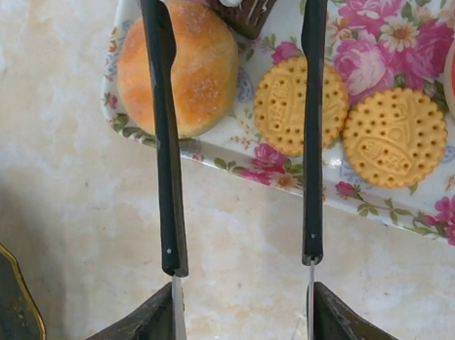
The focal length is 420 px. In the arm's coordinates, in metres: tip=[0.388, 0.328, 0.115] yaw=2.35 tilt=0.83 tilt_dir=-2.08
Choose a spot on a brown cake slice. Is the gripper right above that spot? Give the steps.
Brown cake slice: at (246, 16)
Where the gripper would land: (295, 254)
Offset right in the picture ≈ -0.018 m
Offset up in the picture ≈ 0.117 m
Picture right, in the arm's axes = (cos(yaw), sin(yaw)) = (cos(2.35), sin(2.35)) = (-0.703, 0.711)
Picture up, in the arm's axes = (-sin(yaw), cos(yaw)) = (-0.711, -0.703)
Move = offset right · picture right + offset up · picture up = -0.018 · (-0.703, 0.711) + 0.117 · (-0.711, -0.703) = (-0.071, -0.095) m
Target = tip + move = (0.388, 0.328) + (-0.071, -0.095) = (0.317, 0.233) m
Distance to move = √((-0.071)² + (-0.095)²) = 0.119 m
Lined up (within 0.02 m)? 0.119 ≥ 0.02, so no
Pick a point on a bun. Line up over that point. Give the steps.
Bun: at (206, 64)
Where the gripper would land: (295, 254)
Offset right in the picture ≈ -0.035 m
Offset up in the picture ≈ 0.094 m
Picture right, in the arm's axes = (cos(yaw), sin(yaw)) = (cos(2.35), sin(2.35)) = (-0.703, 0.711)
Picture up, in the arm's axes = (-sin(yaw), cos(yaw)) = (-0.711, -0.703)
Move = offset right · picture right + offset up · picture up = -0.035 · (-0.703, 0.711) + 0.094 · (-0.711, -0.703) = (-0.042, -0.091) m
Target = tip + move = (0.388, 0.328) + (-0.042, -0.091) = (0.346, 0.237) m
Distance to move = √((-0.042)² + (-0.091)²) = 0.100 m
Lined up already (within 0.02 m)? 0.100 ≥ 0.02, so no
